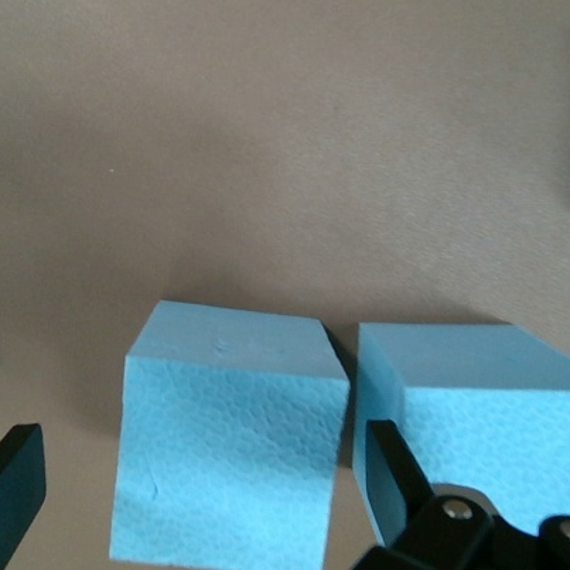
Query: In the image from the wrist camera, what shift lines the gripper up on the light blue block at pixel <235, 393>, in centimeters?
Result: Right: 0.9 cm, up: 2.0 cm
